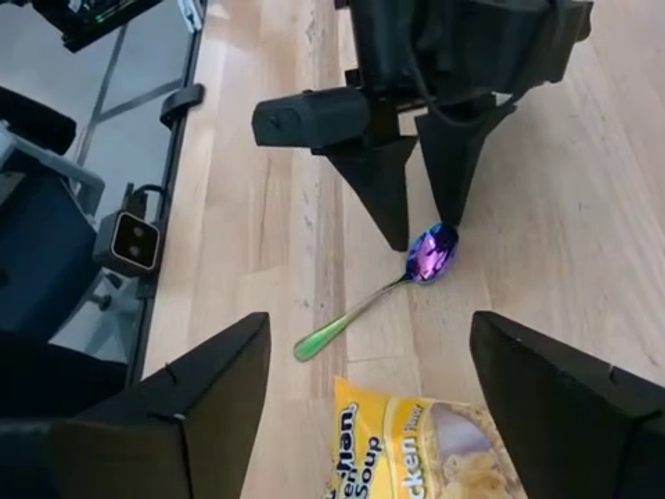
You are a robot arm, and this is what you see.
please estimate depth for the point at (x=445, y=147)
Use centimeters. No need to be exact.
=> ~28 cm
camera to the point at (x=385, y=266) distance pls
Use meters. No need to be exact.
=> ~0.30 m
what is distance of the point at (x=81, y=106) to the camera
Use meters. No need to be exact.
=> ~2.55 m
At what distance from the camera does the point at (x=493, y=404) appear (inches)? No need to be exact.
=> ~4 in
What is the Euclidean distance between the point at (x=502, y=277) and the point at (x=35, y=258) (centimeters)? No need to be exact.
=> ~121 cm
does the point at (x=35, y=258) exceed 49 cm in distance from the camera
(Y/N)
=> Y
